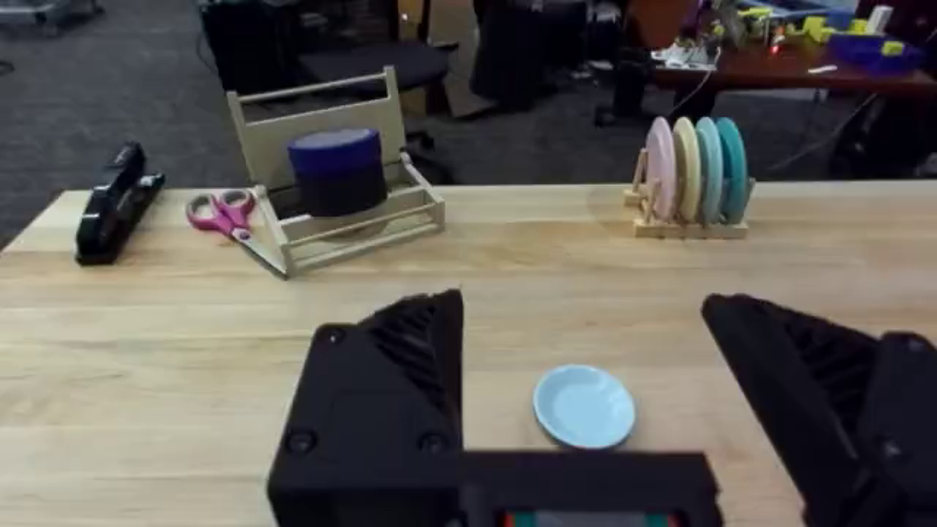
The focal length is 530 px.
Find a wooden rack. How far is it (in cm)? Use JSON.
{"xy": [321, 256], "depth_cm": 57.6}
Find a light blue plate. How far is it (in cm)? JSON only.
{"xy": [584, 406], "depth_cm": 42.9}
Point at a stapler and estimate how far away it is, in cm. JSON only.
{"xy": [119, 202], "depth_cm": 62.1}
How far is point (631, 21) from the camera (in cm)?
202.0
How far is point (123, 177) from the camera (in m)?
0.639
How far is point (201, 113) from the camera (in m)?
3.116
